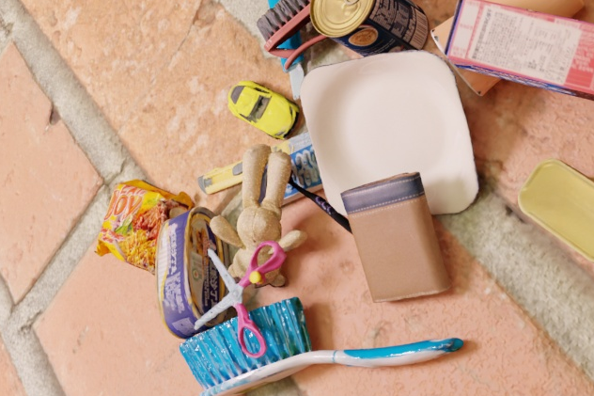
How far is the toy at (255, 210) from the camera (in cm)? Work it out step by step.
Endpoints: (260, 144), (259, 285)
True span ~ 14.9 cm
Span in the image = sqrt((260 - 259)**2 + (285 - 144)**2) = 141 px
Focal length ~ 860 px
Distance from the camera = focal length * true span / span in the image = 860 * 14.9 / 141 = 90.9 cm
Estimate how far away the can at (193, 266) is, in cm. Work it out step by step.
Endpoints: (189, 210), (192, 336)
True span ~ 14.2 cm
Span in the image = sqrt((192 - 189)**2 + (336 - 210)**2) = 126 px
Distance from the camera = focal length * true span / span in the image = 860 * 14.2 / 126 = 96.9 cm
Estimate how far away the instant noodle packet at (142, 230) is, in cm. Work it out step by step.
Endpoints: (157, 187), (132, 265)
True span ~ 10.2 cm
Span in the image = sqrt((157 - 132)**2 + (265 - 187)**2) = 82 px
Distance from the camera = focal length * true span / span in the image = 860 * 10.2 / 82 = 107.0 cm
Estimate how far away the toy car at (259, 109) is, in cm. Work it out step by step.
Endpoints: (231, 89), (295, 126)
True span ~ 8.6 cm
Span in the image = sqrt((295 - 231)**2 + (126 - 89)**2) = 74 px
Distance from the camera = focal length * true span / span in the image = 860 * 8.6 / 74 = 99.9 cm
